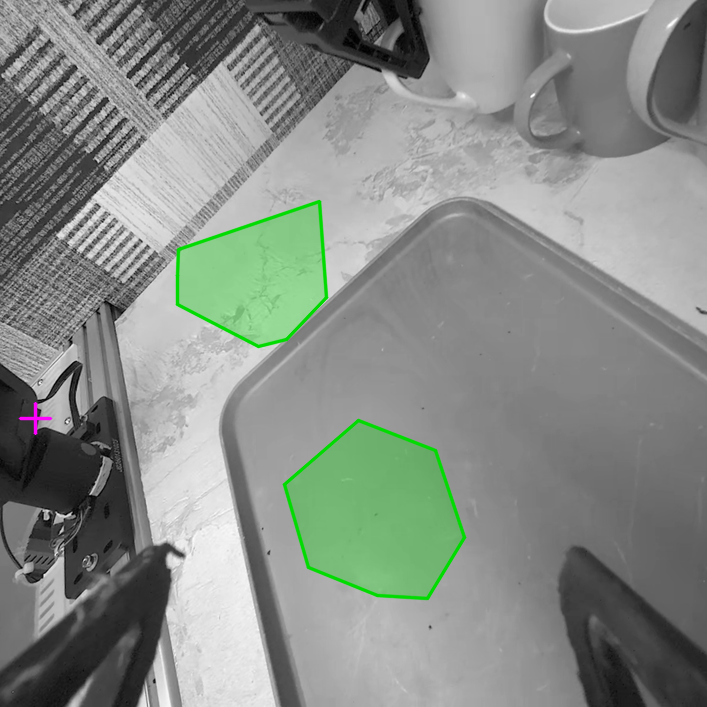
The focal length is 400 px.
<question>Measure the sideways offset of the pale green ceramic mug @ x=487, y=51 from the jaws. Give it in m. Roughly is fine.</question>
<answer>right: 0.08</answer>
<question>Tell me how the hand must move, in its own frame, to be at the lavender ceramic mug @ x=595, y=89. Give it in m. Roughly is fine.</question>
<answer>right: 0.14, up: 0.11 and forward: 0.22</answer>
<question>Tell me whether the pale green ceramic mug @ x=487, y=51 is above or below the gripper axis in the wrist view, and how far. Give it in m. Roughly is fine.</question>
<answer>up: 0.13</answer>
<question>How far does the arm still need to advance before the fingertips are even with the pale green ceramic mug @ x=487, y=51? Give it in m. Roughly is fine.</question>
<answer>0.26</answer>
